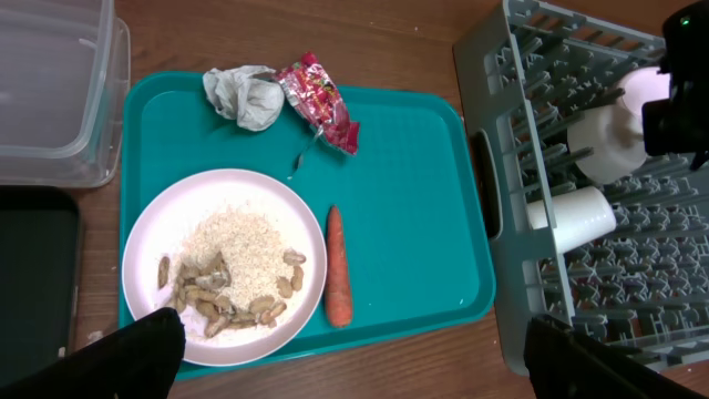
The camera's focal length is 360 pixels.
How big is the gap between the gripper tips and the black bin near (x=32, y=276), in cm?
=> Right now, the black bin near (x=32, y=276) is 34.6 cm from the gripper tips.
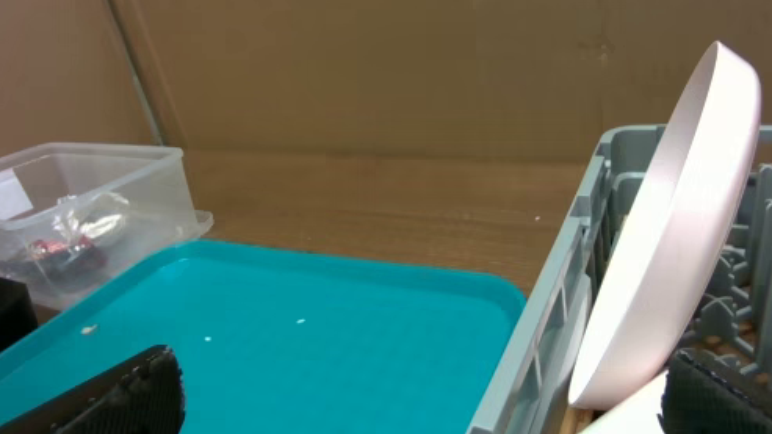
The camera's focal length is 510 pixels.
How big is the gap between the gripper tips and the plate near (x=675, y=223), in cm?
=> Right now, the plate near (x=675, y=223) is 11.5 cm from the gripper tips.
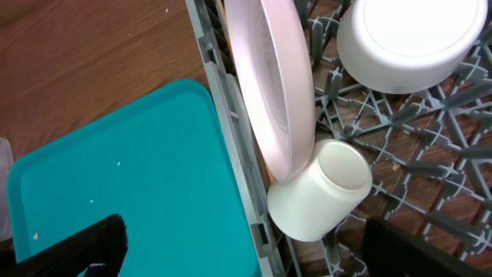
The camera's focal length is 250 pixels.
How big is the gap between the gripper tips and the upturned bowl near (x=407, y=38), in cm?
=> Right now, the upturned bowl near (x=407, y=38) is 21.0 cm from the gripper tips.
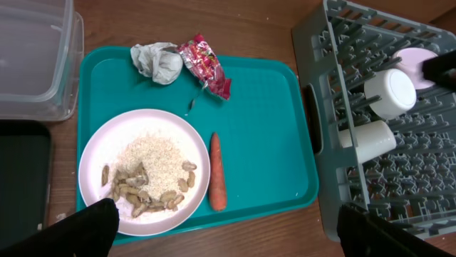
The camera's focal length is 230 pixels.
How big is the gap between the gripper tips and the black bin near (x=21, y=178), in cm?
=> Right now, the black bin near (x=21, y=178) is 34.6 cm from the gripper tips.
